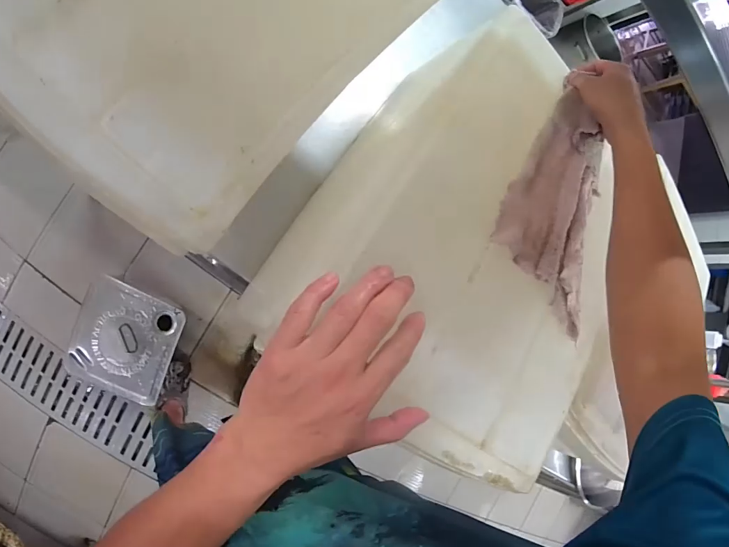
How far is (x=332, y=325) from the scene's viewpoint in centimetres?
26.7

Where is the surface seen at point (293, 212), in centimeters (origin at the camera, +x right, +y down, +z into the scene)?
(-8.4, -7.2, 49.8)

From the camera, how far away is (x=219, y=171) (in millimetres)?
259

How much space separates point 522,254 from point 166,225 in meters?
0.294

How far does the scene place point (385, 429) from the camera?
29.3cm

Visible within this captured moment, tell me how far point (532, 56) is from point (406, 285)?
1.000 feet

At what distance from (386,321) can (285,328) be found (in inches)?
2.52

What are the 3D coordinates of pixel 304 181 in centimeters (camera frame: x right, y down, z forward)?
(-7.3, -11.0, 50.5)

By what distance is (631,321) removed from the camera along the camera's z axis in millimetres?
291

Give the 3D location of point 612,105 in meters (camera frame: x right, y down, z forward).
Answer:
(0.239, -0.170, 0.348)

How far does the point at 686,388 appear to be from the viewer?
0.808 feet

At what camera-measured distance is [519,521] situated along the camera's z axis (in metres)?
1.835

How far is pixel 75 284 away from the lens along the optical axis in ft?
3.298

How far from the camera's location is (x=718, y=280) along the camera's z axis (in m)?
3.046

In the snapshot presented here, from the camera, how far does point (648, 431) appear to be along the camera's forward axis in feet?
0.754
